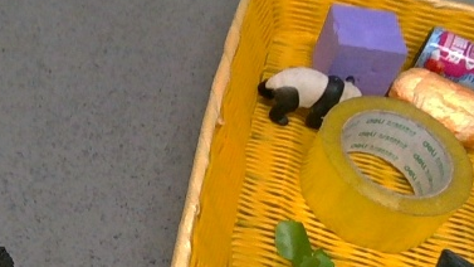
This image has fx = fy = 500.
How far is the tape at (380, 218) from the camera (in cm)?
32.7
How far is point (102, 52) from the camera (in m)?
0.468
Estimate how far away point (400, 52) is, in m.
0.410
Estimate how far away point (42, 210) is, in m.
0.357
